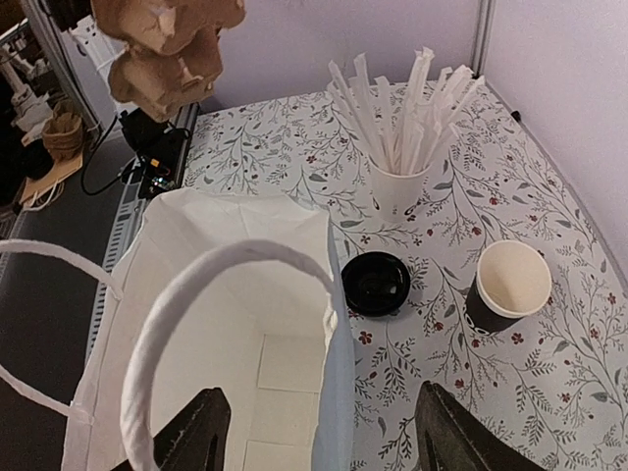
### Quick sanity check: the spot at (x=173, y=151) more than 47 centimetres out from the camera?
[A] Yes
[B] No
[A]

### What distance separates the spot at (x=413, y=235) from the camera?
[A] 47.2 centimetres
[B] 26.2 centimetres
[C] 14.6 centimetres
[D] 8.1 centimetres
[A]

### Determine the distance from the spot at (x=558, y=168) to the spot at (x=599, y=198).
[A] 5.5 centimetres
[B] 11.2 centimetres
[B]

